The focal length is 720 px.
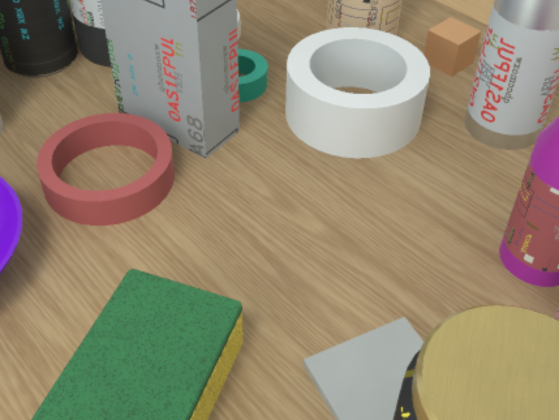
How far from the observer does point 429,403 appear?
262 millimetres

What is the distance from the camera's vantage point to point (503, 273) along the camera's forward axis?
0.476 metres

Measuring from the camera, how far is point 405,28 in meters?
0.686

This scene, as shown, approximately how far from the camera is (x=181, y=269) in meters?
0.472

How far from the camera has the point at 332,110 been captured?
0.524 m

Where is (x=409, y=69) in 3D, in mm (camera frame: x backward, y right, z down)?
(-553, 101, -109)

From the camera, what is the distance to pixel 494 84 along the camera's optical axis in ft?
1.738

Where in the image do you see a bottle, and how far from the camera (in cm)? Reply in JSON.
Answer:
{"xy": [530, 30], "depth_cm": 48.8}

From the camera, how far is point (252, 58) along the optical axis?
61.2 centimetres

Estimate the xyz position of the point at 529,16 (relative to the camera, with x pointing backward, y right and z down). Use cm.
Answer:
(-48.2, 16.8, -13.0)

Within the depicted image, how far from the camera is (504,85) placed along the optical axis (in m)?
0.524

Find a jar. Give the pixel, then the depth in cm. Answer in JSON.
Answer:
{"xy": [506, 415], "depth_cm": 25.9}
